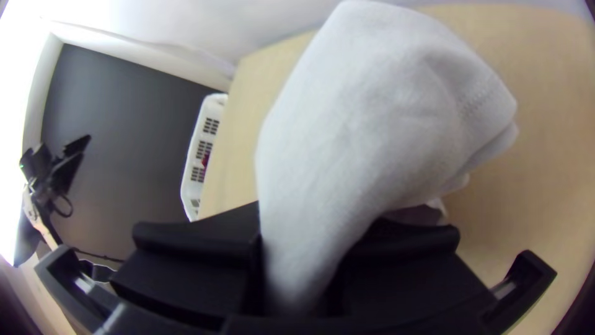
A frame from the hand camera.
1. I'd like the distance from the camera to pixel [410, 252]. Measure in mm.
It's 38 millimetres away.
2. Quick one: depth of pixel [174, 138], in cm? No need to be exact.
The depth is 143 centimetres.
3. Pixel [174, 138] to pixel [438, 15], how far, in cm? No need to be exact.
Approximately 167 centimetres.
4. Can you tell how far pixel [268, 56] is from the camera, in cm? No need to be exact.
Depth: 53 centimetres.
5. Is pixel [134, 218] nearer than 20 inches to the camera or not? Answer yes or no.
no
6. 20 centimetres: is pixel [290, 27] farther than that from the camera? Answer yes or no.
yes
